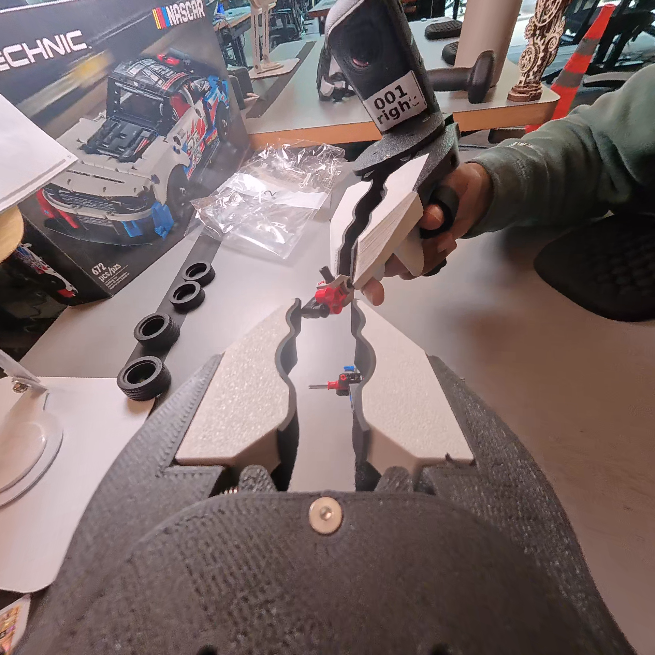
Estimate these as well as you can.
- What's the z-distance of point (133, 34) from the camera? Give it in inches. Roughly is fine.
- 13 inches.
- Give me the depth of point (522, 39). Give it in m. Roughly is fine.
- 3.52 meters.
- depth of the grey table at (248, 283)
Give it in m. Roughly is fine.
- 0.38 meters.
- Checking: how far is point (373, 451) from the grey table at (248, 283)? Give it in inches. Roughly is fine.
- 14 inches.
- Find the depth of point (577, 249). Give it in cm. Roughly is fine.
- 32 centimeters.
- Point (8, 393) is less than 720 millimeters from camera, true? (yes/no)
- Yes.
